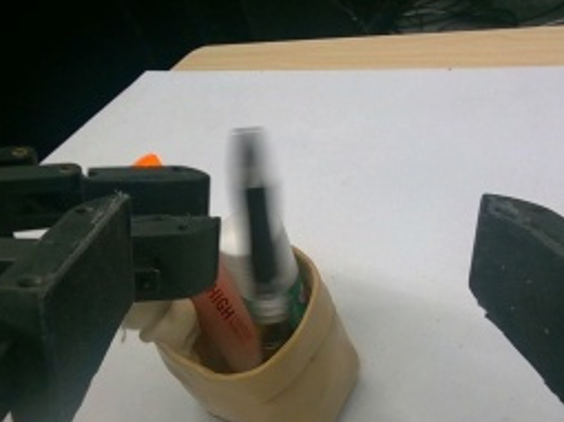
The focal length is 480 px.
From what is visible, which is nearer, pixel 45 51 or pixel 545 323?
pixel 545 323

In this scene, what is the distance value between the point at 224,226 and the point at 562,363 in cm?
28.4

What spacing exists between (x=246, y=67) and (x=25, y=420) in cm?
54.2

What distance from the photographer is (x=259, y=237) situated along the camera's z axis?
0.543 ft

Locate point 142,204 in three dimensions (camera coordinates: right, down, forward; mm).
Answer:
(-46, -2, 156)

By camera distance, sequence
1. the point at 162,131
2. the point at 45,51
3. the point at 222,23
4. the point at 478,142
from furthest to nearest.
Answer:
the point at 222,23, the point at 45,51, the point at 162,131, the point at 478,142

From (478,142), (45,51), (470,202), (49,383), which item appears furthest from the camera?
(45,51)

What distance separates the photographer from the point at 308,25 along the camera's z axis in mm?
1552

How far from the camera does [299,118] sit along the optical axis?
0.416 metres

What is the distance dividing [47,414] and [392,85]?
384mm

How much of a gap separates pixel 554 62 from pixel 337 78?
17.4cm

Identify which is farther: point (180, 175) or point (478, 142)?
point (478, 142)

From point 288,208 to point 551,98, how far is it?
19.1 cm

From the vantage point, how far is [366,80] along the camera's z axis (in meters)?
0.424

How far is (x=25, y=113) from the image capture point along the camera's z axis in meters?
1.231

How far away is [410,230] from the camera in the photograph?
28.7cm

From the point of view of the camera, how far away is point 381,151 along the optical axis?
0.349 m

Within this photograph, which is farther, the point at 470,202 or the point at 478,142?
the point at 478,142

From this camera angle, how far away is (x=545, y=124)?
31.2 cm

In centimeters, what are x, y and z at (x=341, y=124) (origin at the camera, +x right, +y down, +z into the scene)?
(4.8, -7.0, 38.8)

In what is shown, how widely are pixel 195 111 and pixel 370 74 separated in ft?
0.591

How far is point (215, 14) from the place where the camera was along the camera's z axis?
60.63 inches

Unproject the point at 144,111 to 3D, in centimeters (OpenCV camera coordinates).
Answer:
(-15.6, -11.3, 53.5)
